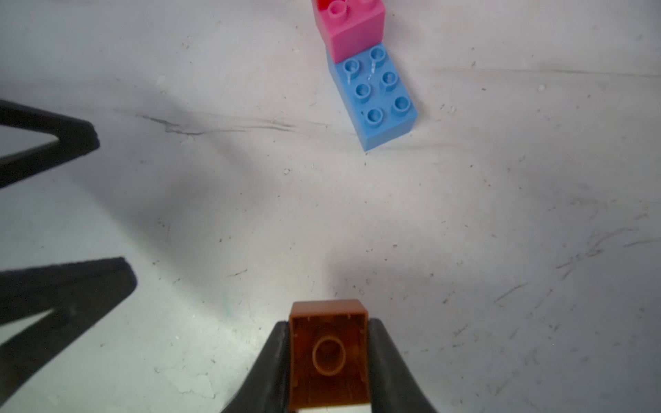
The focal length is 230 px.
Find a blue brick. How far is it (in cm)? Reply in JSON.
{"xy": [382, 110], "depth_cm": 13.1}
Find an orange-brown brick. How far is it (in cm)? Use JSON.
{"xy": [329, 379], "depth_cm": 9.1}
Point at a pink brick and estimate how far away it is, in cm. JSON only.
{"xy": [349, 20], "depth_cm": 12.0}
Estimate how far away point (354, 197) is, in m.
0.144
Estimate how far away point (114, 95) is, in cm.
17.8
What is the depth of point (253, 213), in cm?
14.9
